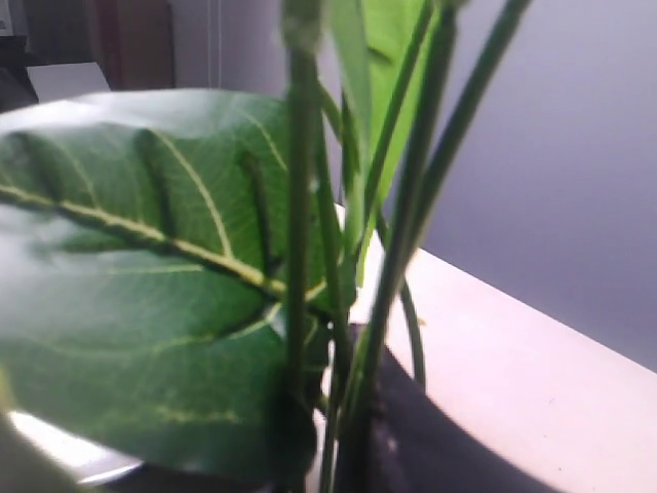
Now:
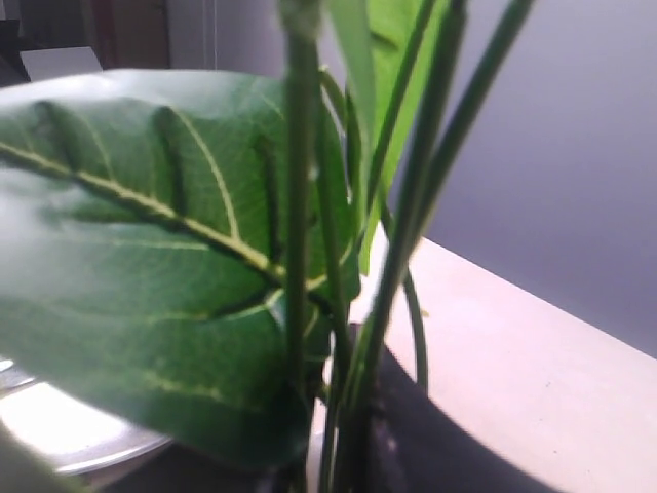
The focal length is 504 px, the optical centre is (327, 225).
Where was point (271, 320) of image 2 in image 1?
[273, 334]
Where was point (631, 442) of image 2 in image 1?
[636, 457]
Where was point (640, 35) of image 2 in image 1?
[635, 50]
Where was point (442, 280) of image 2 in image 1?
[443, 294]
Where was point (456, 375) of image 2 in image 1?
[457, 390]
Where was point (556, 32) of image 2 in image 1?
[553, 47]
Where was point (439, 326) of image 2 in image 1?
[440, 340]
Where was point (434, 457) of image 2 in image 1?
on the gripper
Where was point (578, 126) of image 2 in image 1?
[576, 140]
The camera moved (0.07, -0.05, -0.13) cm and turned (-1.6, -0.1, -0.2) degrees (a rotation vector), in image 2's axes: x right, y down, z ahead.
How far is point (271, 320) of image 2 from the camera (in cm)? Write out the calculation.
In image 1: (273, 334)
Lens distortion: small
Without the rotation = (273, 334) rotated by (1.6, 0.1, 0.2) degrees = (274, 319)
Parallax in x = 274 - 271 = 3 px, too small to triangulate
Depth by eye ≈ 8.5 cm
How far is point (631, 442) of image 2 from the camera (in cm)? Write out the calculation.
In image 1: (636, 457)
Lens distortion: small
Without the rotation = (636, 457) rotated by (1.6, 0.1, 0.2) degrees = (633, 441)
Parallax in x = 633 - 631 = 2 px, too small to triangulate
Depth by eye ≈ 39.0 cm
